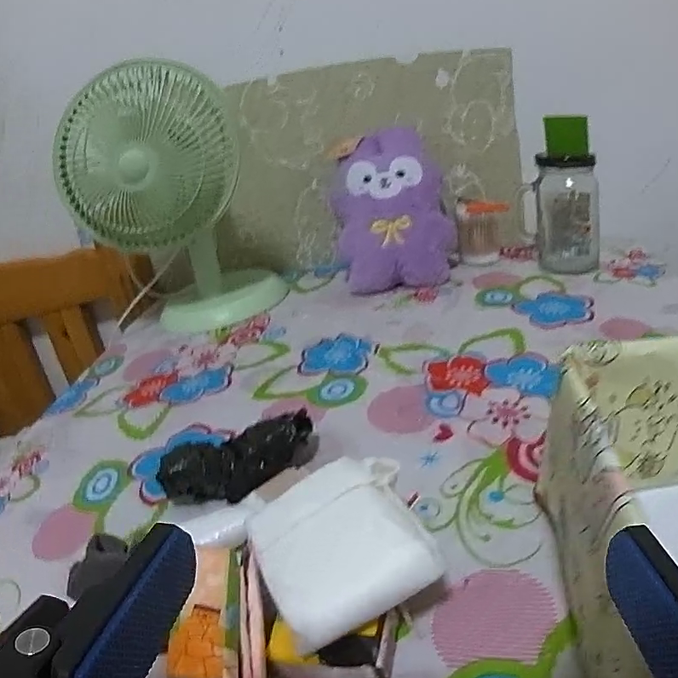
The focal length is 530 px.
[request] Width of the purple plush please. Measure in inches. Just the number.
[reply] 4.9
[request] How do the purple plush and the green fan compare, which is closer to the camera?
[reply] green fan
